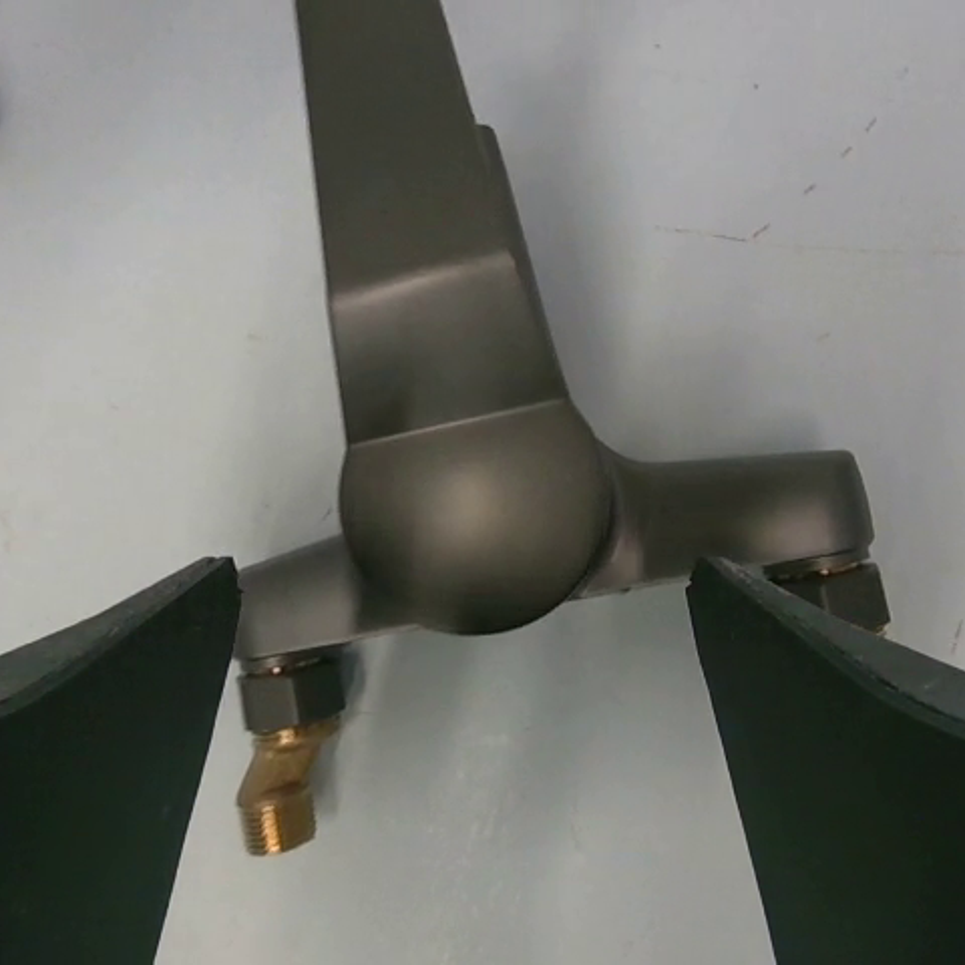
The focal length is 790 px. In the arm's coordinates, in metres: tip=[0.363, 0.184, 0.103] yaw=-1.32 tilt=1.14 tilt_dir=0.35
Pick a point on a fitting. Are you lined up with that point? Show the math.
Fitting: pixel (278, 809)
Where the gripper would land if it went straight down: (461, 576)
Offset right in the picture ~ -0.065 m
Offset up in the picture ~ -0.052 m
Picture right, in the arm's axes = (cos(yaw), sin(yaw)) = (cos(-1.32), sin(-1.32)) = (0.248, -0.969)
Picture up, in the arm's axes = (-sin(yaw), cos(yaw)) = (0.969, 0.248)
Move = offset right * picture right + offset up * picture up = -0.065 * (0.248, -0.969) + (-0.052) * (0.969, 0.248) = (-0.067, 0.050) m
New position = tip + move = (0.363, 0.184) + (-0.067, 0.050) = (0.296, 0.234) m
Distance to move = sqrt((-0.067)**2 + 0.050**2) = 0.084 m
Lined up (within 0.02 m)? 0.084 >= 0.02, so no
